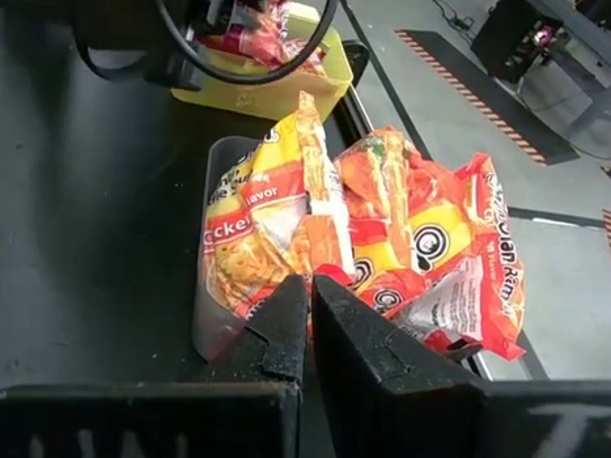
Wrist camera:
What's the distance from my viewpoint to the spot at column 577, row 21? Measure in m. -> 2.798 m
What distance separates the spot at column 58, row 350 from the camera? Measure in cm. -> 23.7 cm
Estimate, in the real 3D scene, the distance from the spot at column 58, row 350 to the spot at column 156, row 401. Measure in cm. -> 24.8 cm
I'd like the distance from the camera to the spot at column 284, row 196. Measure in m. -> 0.236 m
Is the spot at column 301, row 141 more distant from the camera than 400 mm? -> Nope
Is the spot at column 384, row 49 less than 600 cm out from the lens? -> Yep
